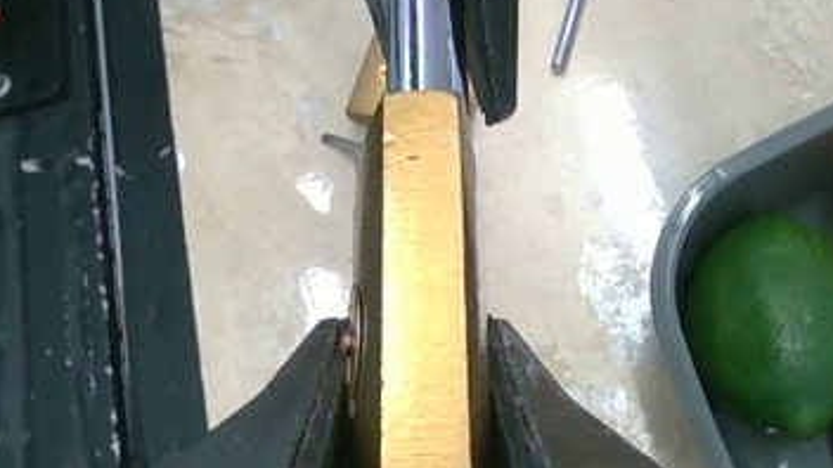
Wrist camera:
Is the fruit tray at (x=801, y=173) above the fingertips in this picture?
Yes.
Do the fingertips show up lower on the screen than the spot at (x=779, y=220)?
Yes.
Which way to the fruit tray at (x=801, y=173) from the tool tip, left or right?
Right.
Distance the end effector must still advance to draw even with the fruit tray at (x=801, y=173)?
16.3 cm.
